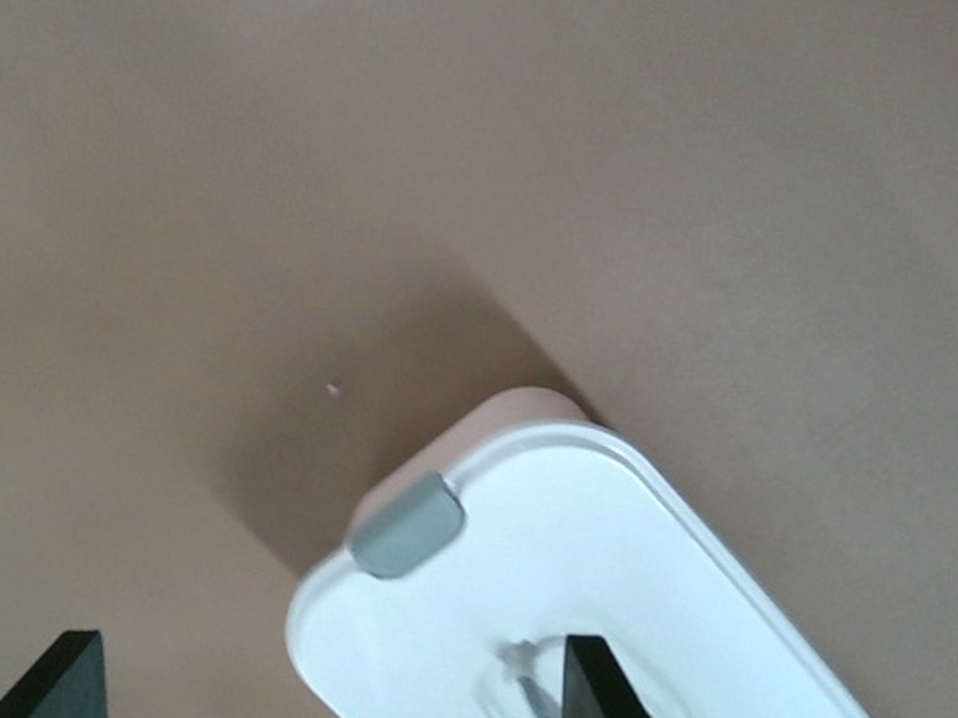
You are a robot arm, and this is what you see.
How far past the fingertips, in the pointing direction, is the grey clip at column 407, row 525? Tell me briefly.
24.3 cm more.
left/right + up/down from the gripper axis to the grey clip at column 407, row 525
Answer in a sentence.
You'd move 2.3 cm right and 3.5 cm down.
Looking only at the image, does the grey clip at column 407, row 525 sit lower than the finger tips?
No.
